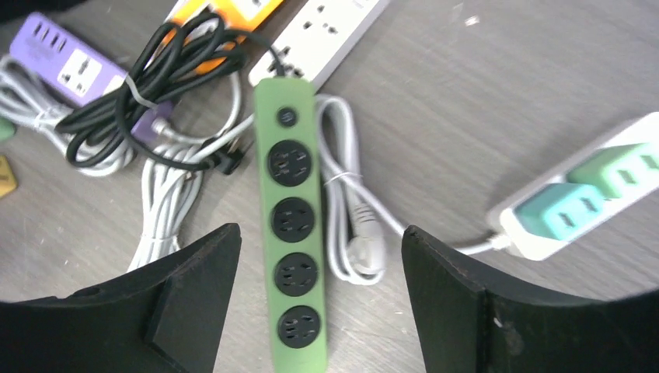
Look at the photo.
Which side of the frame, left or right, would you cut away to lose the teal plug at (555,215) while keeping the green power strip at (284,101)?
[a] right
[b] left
[a]
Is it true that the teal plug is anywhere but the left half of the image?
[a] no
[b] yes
[b]
